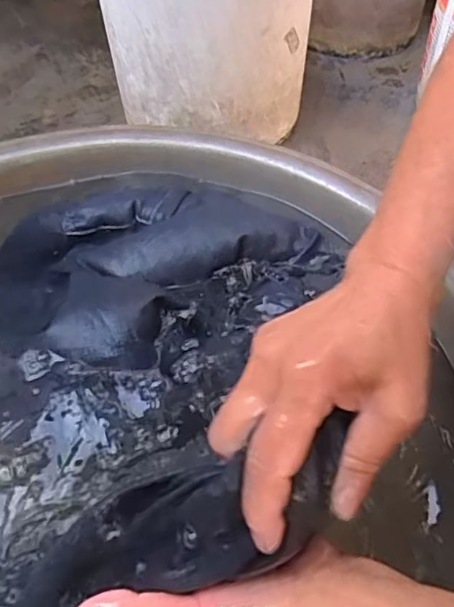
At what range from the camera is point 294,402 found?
9.16 inches

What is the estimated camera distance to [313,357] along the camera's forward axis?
0.236 m

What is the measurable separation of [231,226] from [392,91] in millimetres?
550

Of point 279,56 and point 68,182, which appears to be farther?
point 279,56

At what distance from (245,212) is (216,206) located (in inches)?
1.15

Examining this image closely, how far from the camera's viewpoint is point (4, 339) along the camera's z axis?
1.482ft

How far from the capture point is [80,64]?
916 mm

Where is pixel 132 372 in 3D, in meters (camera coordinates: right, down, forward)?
(-0.067, 0.048, 0.419)

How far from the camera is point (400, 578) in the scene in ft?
0.899

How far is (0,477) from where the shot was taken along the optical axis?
1.255ft

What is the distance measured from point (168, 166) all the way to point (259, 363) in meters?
0.350

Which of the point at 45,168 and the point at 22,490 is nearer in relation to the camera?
the point at 22,490

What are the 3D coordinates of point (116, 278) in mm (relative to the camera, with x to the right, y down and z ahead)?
(-90, -22, 468)

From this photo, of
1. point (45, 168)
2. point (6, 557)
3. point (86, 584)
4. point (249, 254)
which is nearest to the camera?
point (86, 584)

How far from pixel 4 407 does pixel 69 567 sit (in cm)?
12.4

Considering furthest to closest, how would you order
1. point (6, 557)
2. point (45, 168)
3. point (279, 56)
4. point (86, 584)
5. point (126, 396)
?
point (279, 56), point (45, 168), point (126, 396), point (6, 557), point (86, 584)

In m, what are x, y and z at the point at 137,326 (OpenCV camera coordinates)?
(-0.067, 0.016, 0.432)

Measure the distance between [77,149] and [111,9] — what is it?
0.219 metres

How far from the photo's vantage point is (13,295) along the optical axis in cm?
48.5

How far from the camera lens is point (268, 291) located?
18.72 inches

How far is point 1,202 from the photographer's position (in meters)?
0.537

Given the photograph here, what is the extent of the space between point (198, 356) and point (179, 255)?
0.098m

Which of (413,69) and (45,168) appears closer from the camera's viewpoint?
(45,168)
